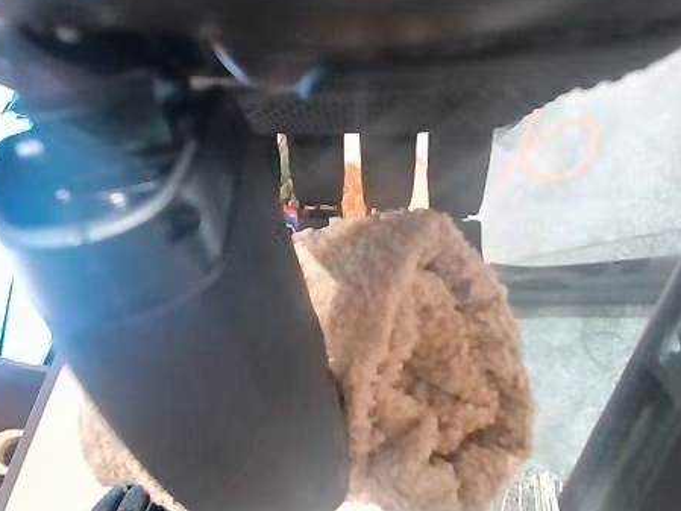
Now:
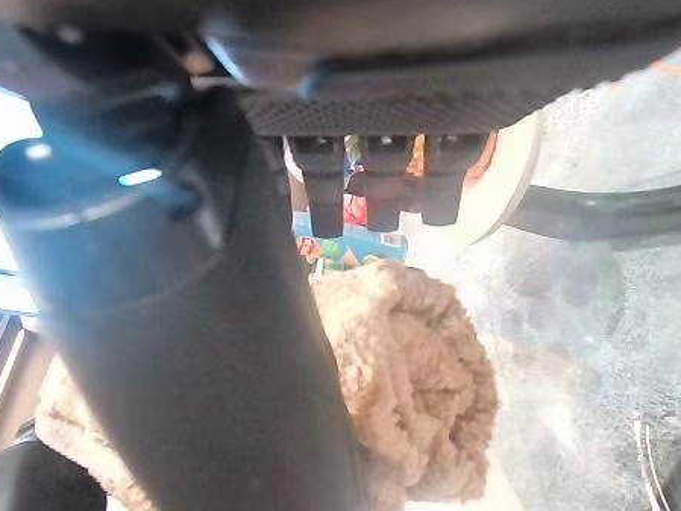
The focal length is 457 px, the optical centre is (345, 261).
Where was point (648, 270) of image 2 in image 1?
[542, 339]
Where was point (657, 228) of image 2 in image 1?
[550, 301]
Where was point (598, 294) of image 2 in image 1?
hidden
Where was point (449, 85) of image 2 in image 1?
on the gripper
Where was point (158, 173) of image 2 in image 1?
moved
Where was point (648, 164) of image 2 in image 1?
[546, 240]
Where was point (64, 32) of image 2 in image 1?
on the gripper
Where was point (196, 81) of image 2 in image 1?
on the gripper
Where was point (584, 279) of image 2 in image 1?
hidden
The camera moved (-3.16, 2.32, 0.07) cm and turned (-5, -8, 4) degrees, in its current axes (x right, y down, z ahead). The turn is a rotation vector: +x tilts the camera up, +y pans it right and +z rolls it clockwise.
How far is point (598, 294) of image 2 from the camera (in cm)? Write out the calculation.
Match in image 1: hidden, so can't triangulate
Depth ≈ 73.6 cm
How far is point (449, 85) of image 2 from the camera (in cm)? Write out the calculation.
Match in image 1: it moves with the camera, so can't triangulate
Depth ≈ 6.0 cm
